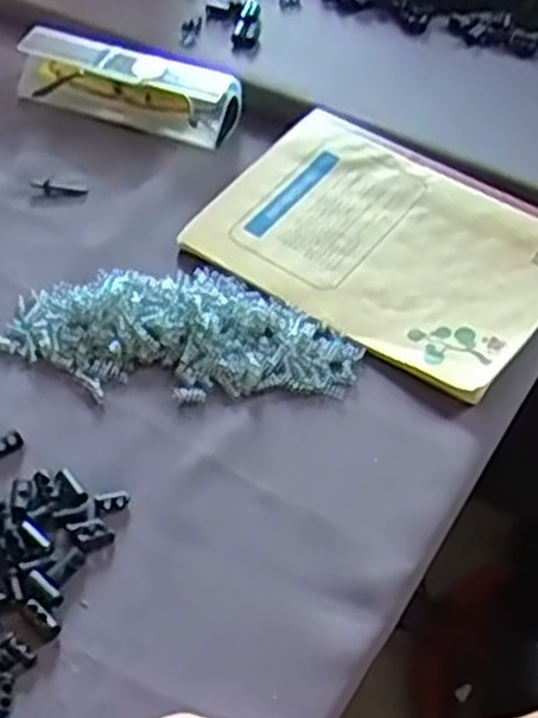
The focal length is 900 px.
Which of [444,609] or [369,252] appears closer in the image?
[369,252]

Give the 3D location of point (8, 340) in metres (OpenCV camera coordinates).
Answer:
(-0.142, -0.008, 0.504)

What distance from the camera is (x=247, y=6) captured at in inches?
28.85

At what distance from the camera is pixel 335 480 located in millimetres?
434

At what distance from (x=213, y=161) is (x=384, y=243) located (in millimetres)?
157

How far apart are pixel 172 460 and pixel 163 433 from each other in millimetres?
19

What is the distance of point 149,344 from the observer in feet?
1.611

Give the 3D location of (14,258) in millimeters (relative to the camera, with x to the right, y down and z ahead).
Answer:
(-150, -57, 552)

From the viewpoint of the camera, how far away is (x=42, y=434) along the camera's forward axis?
1.496ft

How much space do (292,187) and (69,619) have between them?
1.024ft

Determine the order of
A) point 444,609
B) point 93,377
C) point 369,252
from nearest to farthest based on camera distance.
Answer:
1. point 93,377
2. point 369,252
3. point 444,609

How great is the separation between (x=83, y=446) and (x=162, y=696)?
0.456 feet

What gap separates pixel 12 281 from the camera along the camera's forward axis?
0.543 meters

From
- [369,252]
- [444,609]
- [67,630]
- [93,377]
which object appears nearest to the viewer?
[67,630]

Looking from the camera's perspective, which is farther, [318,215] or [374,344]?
[318,215]

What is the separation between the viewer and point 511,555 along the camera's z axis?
786 mm

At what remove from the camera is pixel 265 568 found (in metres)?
0.404

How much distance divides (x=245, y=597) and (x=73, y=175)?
0.333 meters

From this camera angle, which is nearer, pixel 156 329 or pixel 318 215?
pixel 156 329

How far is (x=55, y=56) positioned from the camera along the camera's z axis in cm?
66.4

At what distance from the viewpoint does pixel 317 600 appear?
1.284 feet

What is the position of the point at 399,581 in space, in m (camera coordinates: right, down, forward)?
(0.059, 0.101, 0.397)

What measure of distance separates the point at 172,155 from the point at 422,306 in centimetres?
22.8
